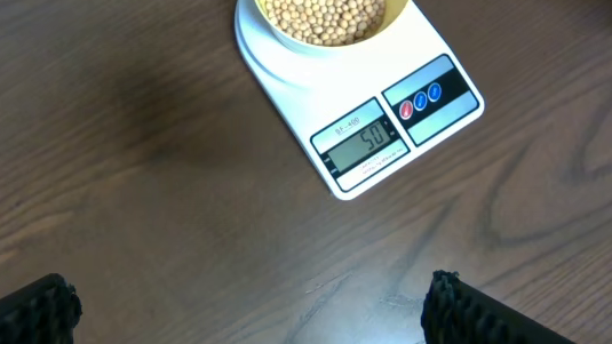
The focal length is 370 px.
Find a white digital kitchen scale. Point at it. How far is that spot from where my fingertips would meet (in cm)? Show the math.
Where the fingertips would meet: at (249, 300), depth ≈ 9.5 cm
White digital kitchen scale: at (373, 104), depth ≈ 31.2 cm
Ahead = object depth - fingertip depth = 31.2 - 9.5 = 21.7 cm
Right of the fingertips ≈ 10.2 cm
Down from the fingertips ≈ -8.8 cm
Straight-line distance = √(ahead² + right² + down²) = √(21.7² + 10.2² + (-8.8)²) = 25.5 cm
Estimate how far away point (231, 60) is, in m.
0.347
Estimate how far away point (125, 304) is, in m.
0.313
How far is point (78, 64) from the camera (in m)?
0.354
